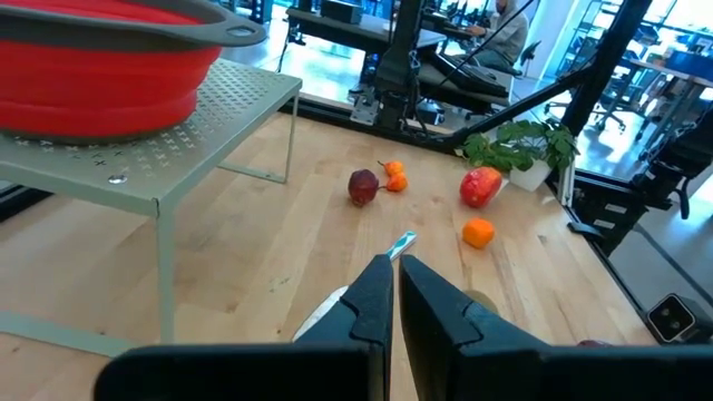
Q: Which one's further back, pixel x=442, y=39 or pixel x=660, y=296?
A: Pixel x=660, y=296
Q: Which one's further back, pixel x=547, y=163 or pixel x=256, y=277?
A: Pixel x=547, y=163
Q: Which one's further back, pixel x=500, y=243 or pixel x=118, y=192?
A: Pixel x=500, y=243
Q: Report the depth value at pixel x=632, y=264. Measure in cm.
A: 230.1 cm
